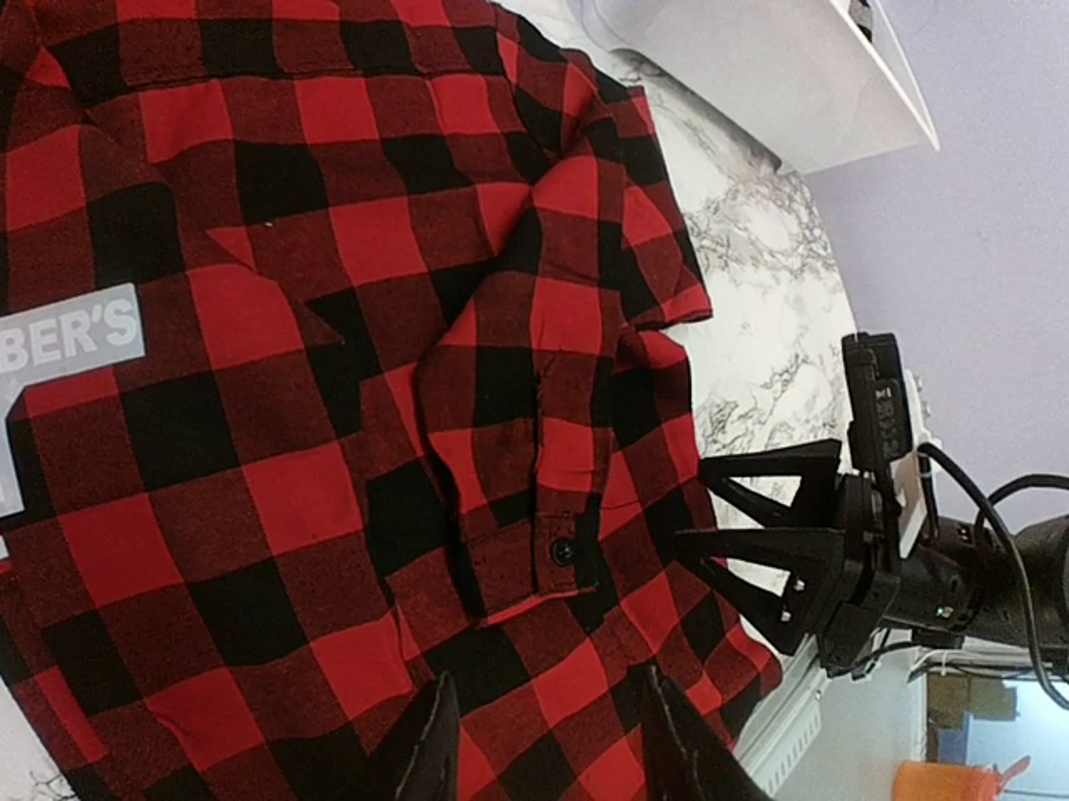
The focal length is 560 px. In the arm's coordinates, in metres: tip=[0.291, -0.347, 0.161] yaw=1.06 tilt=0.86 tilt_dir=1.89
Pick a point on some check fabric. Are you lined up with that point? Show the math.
Check fabric: pixel (391, 458)
Going straight down, the gripper lands at: (336, 600)
Error right in the picture: about 0.029 m
Error up in the picture: about 0.056 m
Picture right, in the arm's axes = (cos(yaw), sin(yaw)) = (cos(1.06), sin(1.06)) = (0.489, 0.872)
Picture up, in the arm's axes = (-sin(yaw), cos(yaw)) = (-0.872, 0.489)
Move = error right * picture right + error up * picture up = 0.029 * (0.489, 0.872) + 0.056 * (-0.872, 0.489) = (-0.035, 0.053) m
Goal = tip + move = (0.291, -0.347) + (-0.035, 0.053) = (0.256, -0.294) m
Length of the move = sqrt((-0.035)^2 + 0.053^2) = 0.064 m
Lined up (within 0.02 m)? 0.064 >= 0.02, so no
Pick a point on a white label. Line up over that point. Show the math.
White label: pixel (91, 332)
Going straight down, the gripper lands at: (336, 600)
Error right in the picture: about -0.099 m
Error up in the picture: about 0.093 m
Picture right, in the arm's axes = (cos(yaw), sin(yaw)) = (cos(1.06), sin(1.06)) = (0.489, 0.872)
Picture up, in the arm's axes = (-sin(yaw), cos(yaw)) = (-0.872, 0.489)
Move = error right * picture right + error up * picture up = -0.099 * (0.489, 0.872) + 0.093 * (-0.872, 0.489) = (-0.130, -0.041) m
Goal = tip + move = (0.291, -0.347) + (-0.130, -0.041) = (0.161, -0.388) m
Length of the move = sqrt((-0.130)^2 + (-0.041)^2) = 0.136 m
Already lined up (within 0.02 m)? 0.136 >= 0.02, so no
